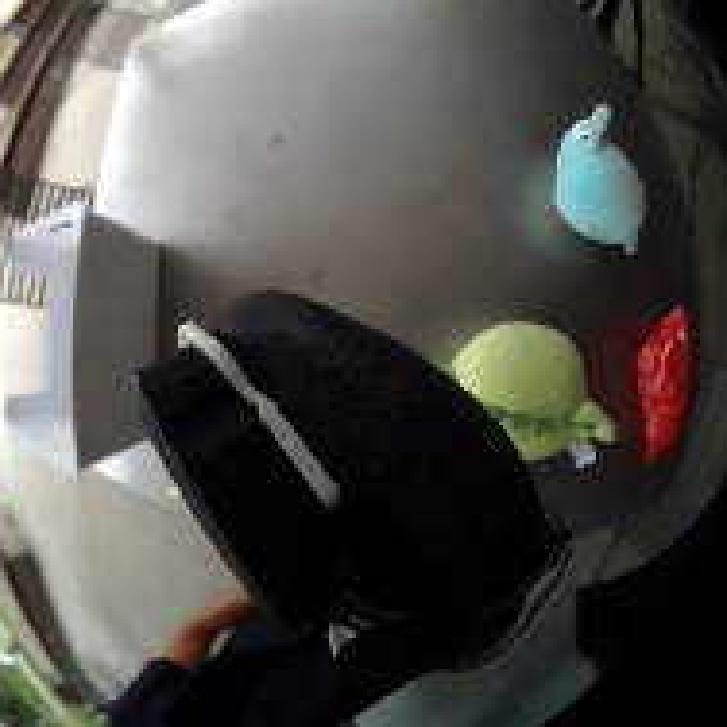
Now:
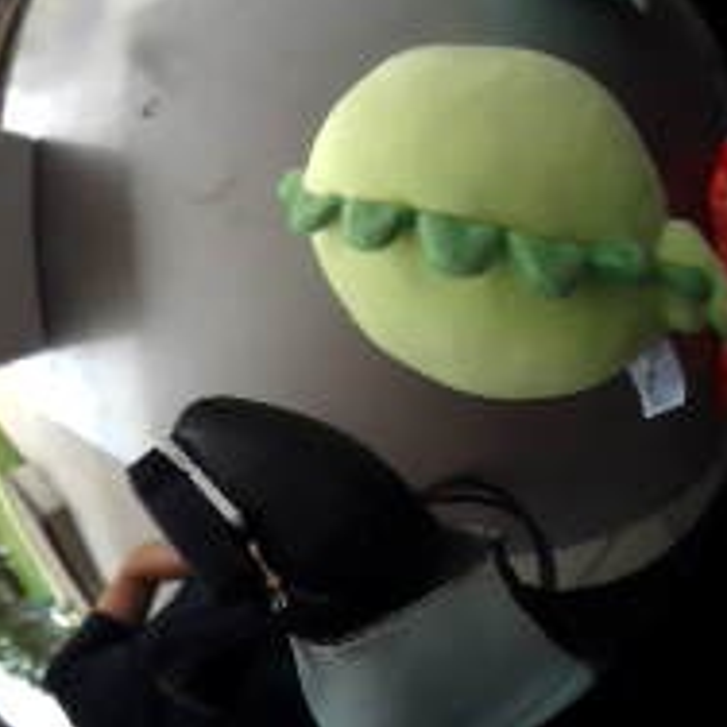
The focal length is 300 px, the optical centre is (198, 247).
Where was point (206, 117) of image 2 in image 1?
[358, 292]
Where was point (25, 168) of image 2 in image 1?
[148, 265]
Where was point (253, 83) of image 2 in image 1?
[392, 279]
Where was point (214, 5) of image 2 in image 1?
[366, 206]
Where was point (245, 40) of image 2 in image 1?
[389, 246]
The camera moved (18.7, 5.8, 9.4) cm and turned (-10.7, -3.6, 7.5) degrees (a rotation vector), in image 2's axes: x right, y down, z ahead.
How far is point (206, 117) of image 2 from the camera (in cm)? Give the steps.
In image 1: (358, 292)
Lens distortion: too large to triangulate
Depth: about 19.5 cm
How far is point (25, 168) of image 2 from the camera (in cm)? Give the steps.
In image 1: (148, 265)
Lens distortion: too large to triangulate
Depth: about 36.8 cm
